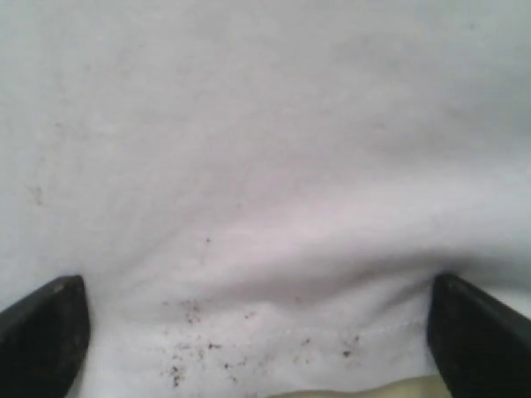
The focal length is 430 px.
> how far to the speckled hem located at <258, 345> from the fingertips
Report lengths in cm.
approximately 1.0 centimetres
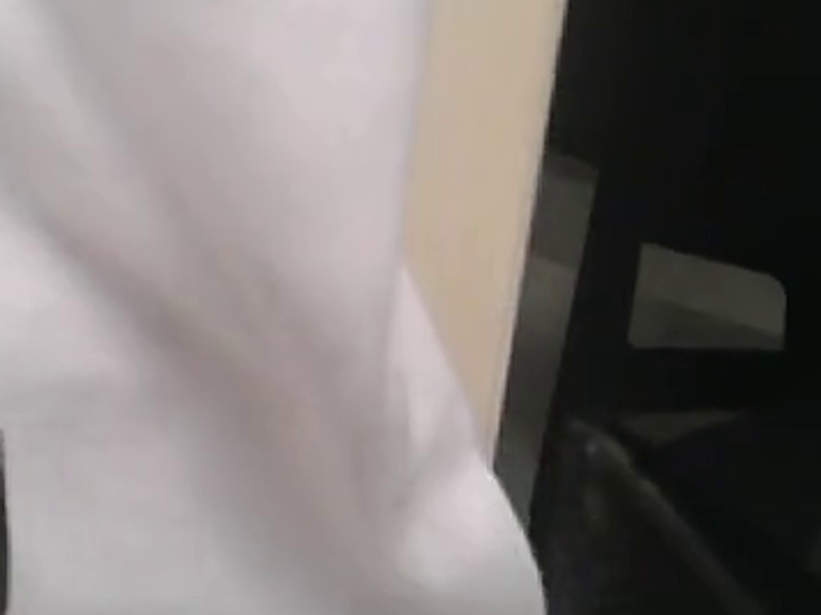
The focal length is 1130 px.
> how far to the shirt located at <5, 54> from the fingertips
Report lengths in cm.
approximately 5.9 centimetres
